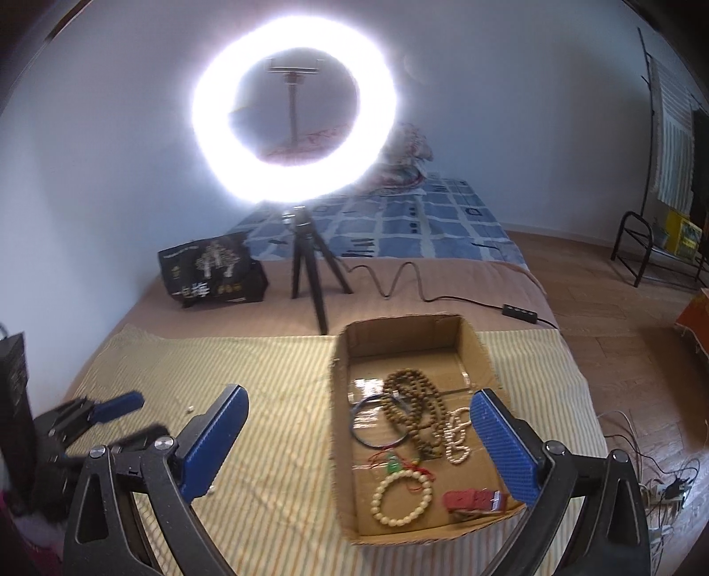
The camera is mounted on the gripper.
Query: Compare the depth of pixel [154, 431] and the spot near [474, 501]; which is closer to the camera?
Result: pixel [154, 431]
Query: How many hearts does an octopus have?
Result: An octopus has three hearts.
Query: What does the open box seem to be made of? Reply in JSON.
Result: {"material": "cardboard"}
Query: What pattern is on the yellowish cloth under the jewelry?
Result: Thin stripes
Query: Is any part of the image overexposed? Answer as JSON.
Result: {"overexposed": true, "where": "the glowing ring light"}
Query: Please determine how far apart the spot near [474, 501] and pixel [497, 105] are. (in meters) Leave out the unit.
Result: 1.729
